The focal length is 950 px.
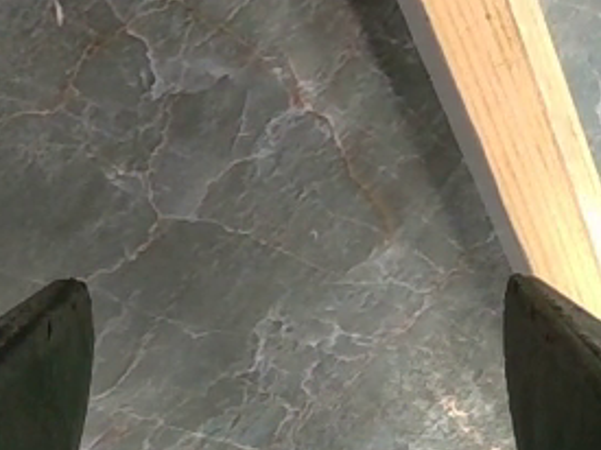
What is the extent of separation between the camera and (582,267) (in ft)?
0.59

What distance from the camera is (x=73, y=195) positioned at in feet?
0.53

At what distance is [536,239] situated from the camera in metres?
0.17

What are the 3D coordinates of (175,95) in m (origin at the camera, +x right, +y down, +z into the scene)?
(-0.021, -0.022, 0.157)

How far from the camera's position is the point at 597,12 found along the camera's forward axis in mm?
163

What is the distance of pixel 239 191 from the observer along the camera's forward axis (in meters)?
0.17

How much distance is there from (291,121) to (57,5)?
0.04 meters

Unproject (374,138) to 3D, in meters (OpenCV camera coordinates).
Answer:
(0.013, -0.015, 0.167)

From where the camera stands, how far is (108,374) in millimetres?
182

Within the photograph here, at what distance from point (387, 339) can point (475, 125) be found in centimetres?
5.1

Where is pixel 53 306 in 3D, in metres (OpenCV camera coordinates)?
(-0.033, 0.011, 0.128)

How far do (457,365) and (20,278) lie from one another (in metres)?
0.09

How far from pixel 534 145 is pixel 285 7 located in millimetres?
51

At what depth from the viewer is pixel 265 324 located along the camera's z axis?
0.18m

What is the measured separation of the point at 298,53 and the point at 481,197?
4.7 centimetres

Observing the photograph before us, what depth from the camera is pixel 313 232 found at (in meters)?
0.17

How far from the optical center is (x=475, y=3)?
152mm

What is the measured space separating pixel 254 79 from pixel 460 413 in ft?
0.29
